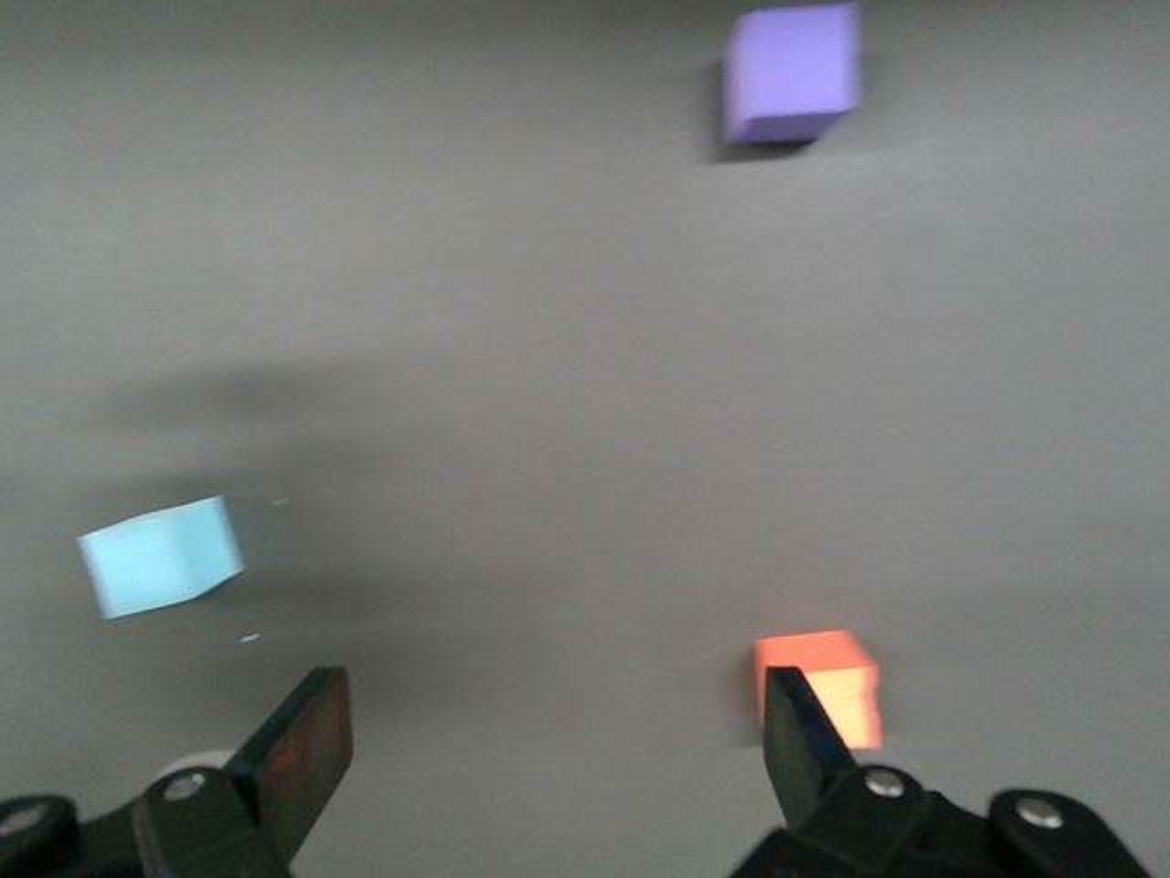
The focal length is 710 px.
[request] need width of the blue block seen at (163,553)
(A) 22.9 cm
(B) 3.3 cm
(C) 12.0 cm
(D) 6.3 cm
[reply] (D) 6.3 cm
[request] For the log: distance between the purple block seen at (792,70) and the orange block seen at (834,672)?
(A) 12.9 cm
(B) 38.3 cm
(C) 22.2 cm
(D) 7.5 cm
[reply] (B) 38.3 cm
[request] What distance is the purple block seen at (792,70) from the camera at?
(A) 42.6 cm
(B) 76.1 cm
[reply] (A) 42.6 cm
